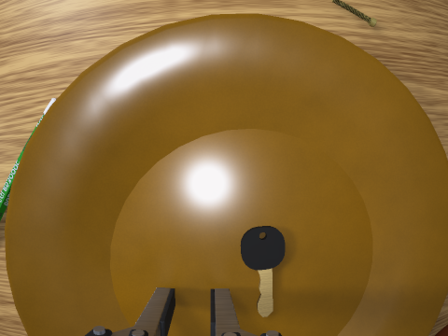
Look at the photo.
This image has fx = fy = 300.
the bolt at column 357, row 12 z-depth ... 15.7 cm
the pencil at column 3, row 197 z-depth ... 13.8 cm
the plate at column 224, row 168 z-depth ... 15.1 cm
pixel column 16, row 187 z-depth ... 12.3 cm
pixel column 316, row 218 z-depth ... 15.5 cm
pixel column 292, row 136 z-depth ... 15.4 cm
